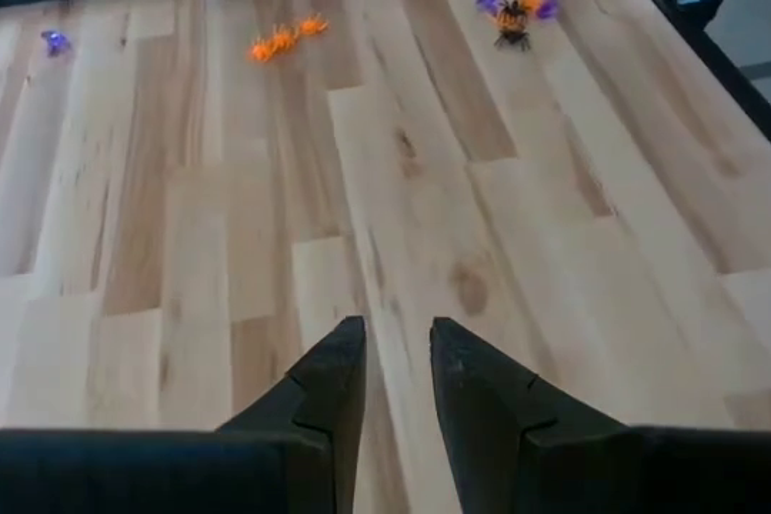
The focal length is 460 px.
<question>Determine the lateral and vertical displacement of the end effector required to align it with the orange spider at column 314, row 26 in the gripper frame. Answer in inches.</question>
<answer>Left 2.1 inches / up 4.5 inches.</answer>
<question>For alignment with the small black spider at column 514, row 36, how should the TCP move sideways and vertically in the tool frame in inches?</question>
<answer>Right 5.0 inches / up 4.1 inches.</answer>
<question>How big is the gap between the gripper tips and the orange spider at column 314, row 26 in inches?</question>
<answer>Roughly 15.9 inches.</answer>
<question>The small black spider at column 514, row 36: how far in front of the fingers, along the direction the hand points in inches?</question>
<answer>Roughly 14.2 inches.</answer>
